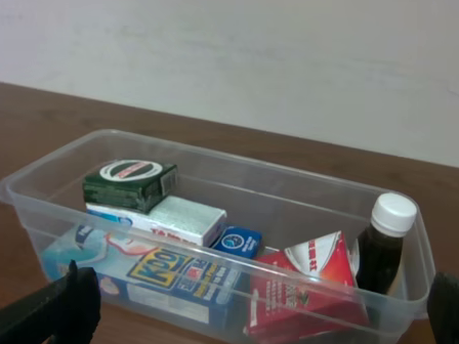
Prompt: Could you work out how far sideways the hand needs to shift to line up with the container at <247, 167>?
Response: 1.6 centimetres left to line up with the container at <247, 167>.

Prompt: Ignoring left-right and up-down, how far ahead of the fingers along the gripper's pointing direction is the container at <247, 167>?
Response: The container at <247, 167> is 21.7 centimetres ahead.

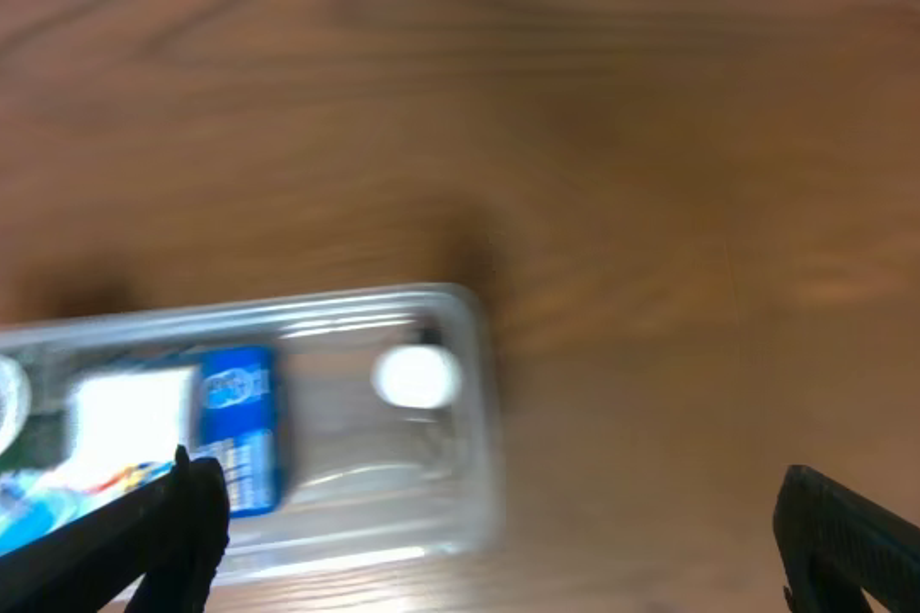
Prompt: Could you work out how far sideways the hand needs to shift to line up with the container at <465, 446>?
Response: 2.5 centimetres left to line up with the container at <465, 446>.

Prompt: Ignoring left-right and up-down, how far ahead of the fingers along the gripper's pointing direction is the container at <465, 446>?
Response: The container at <465, 446> is 22.3 centimetres ahead.

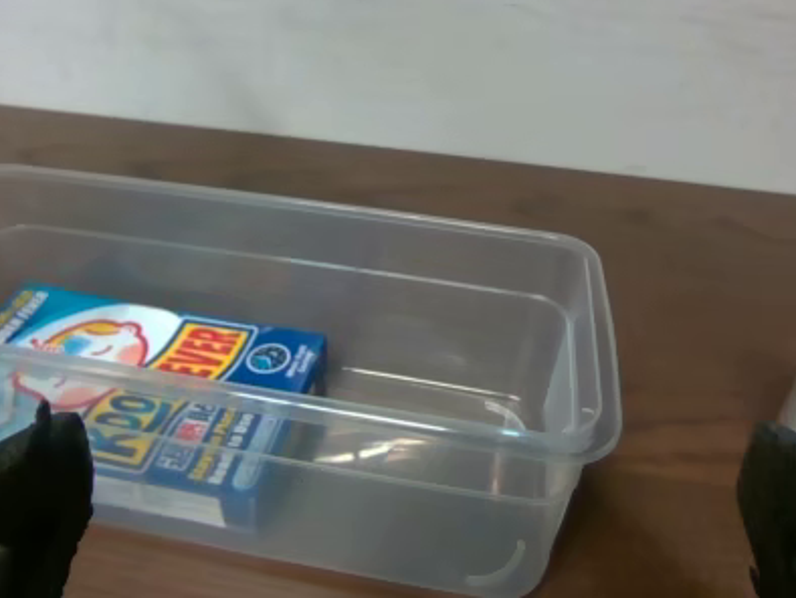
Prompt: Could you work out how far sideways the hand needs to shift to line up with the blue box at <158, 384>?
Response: 8.3 centimetres left to line up with the blue box at <158, 384>.

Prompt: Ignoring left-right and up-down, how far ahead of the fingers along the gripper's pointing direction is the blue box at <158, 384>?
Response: The blue box at <158, 384> is 9.8 centimetres ahead.

